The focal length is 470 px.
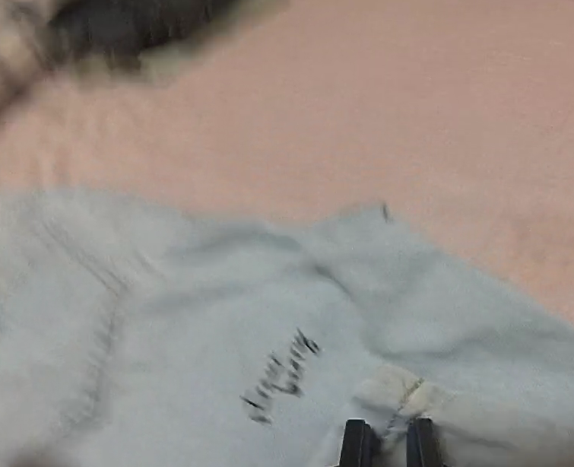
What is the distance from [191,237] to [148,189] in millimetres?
85

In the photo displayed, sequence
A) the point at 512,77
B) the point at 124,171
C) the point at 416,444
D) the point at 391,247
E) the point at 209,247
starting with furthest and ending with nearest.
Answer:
the point at 124,171 > the point at 512,77 > the point at 209,247 > the point at 391,247 > the point at 416,444

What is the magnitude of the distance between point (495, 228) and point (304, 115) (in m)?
0.14

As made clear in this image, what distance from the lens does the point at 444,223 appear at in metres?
0.18

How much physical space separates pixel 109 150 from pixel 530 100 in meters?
0.29

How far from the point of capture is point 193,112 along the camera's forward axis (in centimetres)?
33.2

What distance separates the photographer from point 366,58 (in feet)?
1.02

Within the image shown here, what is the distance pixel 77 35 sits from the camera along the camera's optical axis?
1.405ft

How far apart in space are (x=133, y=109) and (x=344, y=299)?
0.30 m

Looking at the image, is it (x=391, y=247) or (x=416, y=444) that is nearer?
(x=416, y=444)

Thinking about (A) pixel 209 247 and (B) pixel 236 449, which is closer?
(B) pixel 236 449

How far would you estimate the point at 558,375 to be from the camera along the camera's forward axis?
114mm

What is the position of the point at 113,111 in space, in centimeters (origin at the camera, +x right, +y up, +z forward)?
(-15.7, 11.1, 39.3)

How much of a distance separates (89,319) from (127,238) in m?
0.04

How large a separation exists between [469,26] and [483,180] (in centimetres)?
18.4

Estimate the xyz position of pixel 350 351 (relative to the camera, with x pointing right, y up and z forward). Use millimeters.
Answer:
(20, -38, 147)

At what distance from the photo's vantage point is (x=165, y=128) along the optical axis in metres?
0.33

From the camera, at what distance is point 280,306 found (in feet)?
0.56

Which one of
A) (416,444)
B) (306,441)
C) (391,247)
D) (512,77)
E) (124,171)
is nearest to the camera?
(416,444)

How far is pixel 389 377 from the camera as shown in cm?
13.5

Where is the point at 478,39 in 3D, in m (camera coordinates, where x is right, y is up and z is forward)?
(0.125, 0.142, 0.293)

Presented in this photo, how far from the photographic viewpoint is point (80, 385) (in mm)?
175

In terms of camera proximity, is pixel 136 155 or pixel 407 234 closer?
pixel 407 234
